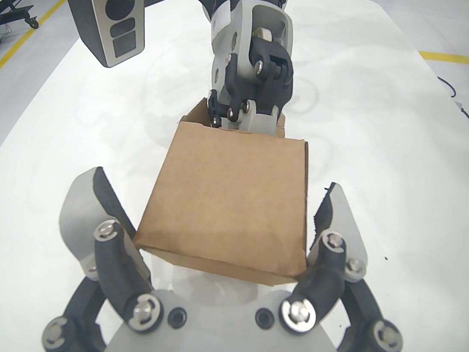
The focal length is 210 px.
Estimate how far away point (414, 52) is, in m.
0.333
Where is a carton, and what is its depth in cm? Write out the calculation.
Pixel: (228, 196)
Edge pixels: (151, 194), (306, 202)
Apparent span = sqrt((306 - 151)^2 + (202 - 194)^2) = 155 px
True span ≈ 7.9 cm
Distance = focal length * true span / apparent span = 210 * 7.9 / 155 = 10.7 cm
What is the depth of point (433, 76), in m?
0.300
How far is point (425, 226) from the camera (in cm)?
17.8
